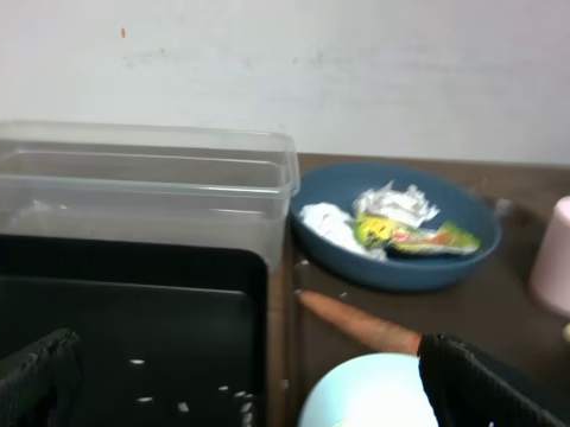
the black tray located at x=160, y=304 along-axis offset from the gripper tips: 187 mm
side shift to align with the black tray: left by 74 mm
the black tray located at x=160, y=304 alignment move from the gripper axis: left by 74 mm, down by 138 mm
